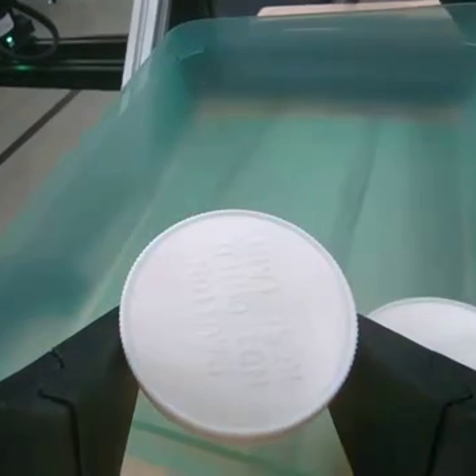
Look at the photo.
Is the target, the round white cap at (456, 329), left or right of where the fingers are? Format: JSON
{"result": "right"}
